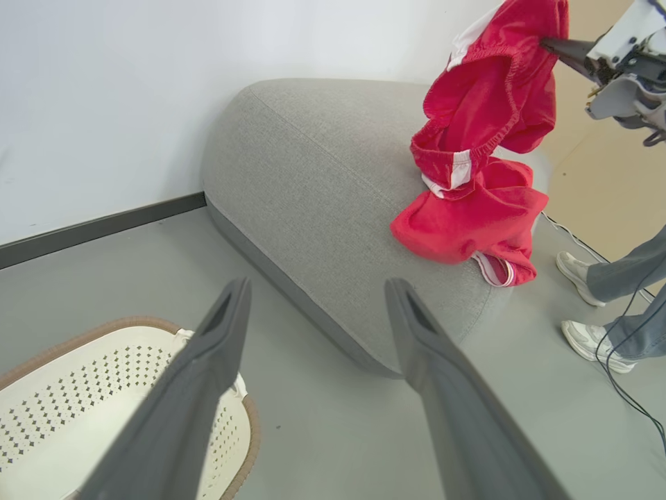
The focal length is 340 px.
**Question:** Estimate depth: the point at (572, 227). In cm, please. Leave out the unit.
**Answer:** 172

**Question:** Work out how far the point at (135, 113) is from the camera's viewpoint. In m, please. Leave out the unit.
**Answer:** 0.49

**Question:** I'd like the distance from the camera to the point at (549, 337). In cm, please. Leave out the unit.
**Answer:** 103

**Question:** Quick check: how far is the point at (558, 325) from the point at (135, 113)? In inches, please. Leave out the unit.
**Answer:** 50

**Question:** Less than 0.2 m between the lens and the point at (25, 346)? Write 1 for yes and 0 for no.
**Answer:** 0

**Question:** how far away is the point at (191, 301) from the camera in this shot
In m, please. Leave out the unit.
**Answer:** 0.60

